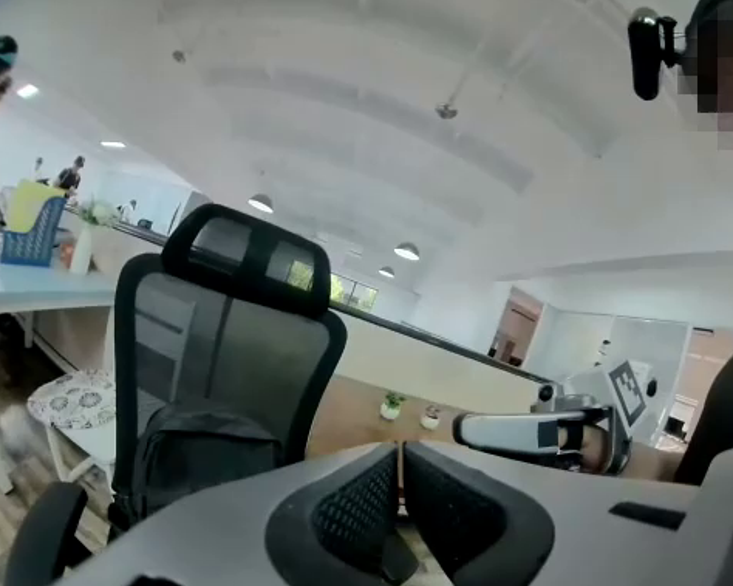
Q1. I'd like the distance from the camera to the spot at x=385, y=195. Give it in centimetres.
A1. About 446.9 cm.

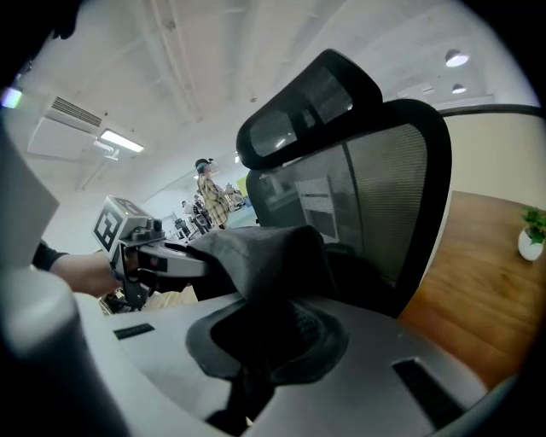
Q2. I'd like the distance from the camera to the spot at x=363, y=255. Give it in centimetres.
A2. About 25.2 cm.

